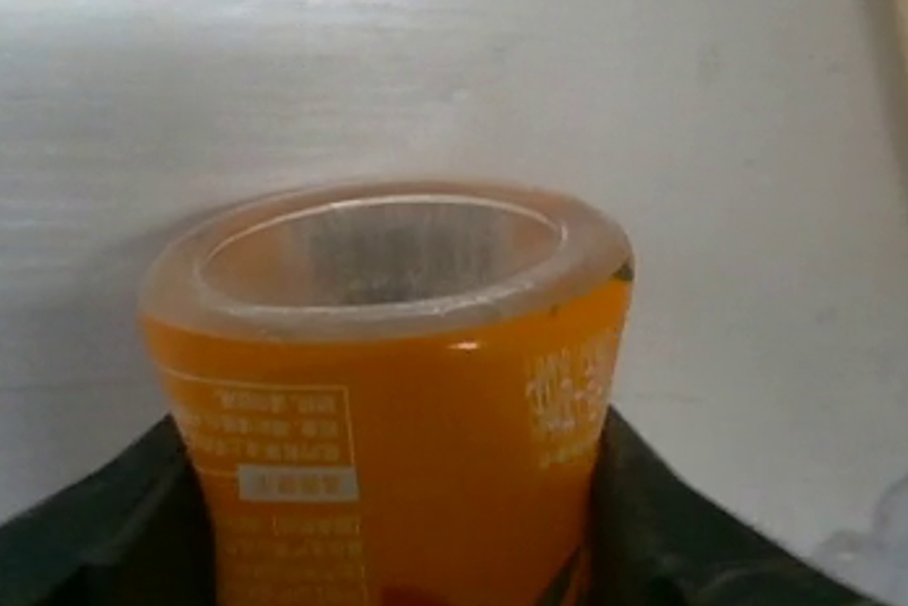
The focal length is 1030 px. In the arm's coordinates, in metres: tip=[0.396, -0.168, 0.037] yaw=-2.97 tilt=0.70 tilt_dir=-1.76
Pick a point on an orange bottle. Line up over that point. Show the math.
Orange bottle: at (388, 355)
Spot straight below the gripper: (409, 421)
Offset right in the picture ≈ -0.013 m
Offset up in the picture ≈ 0.024 m
Picture right, in the arm's axes = (cos(yaw), sin(yaw)) = (cos(-2.97), sin(-2.97)) = (-0.985, -0.171)
Picture up, in the arm's axes = (-sin(yaw), cos(yaw)) = (0.171, -0.985)
Move = offset right · picture right + offset up · picture up = -0.013 · (-0.985, -0.171) + 0.024 · (0.171, -0.985) = (0.017, -0.021) m
Goal = tip + move = (0.396, -0.168) + (0.017, -0.021) = (0.413, -0.189) m
Distance to move = √(0.017² + (-0.021)²) = 0.027 m
Lined up to begin with (within 0.02 m)? 0.027 ≥ 0.02, so no
